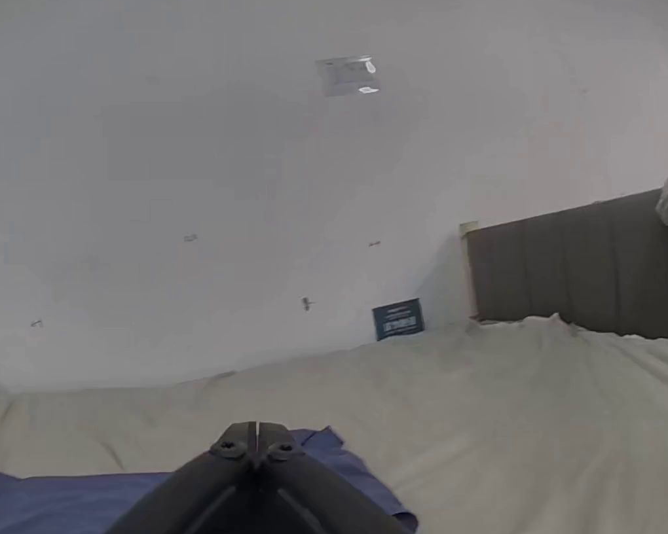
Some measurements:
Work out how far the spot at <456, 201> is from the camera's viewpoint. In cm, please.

136 centimetres

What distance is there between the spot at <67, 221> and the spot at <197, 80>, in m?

0.70 metres

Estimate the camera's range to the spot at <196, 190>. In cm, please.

117 centimetres

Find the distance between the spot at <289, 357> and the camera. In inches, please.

48 inches

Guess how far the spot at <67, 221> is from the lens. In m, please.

1.07 metres

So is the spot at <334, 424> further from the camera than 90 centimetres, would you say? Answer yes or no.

no

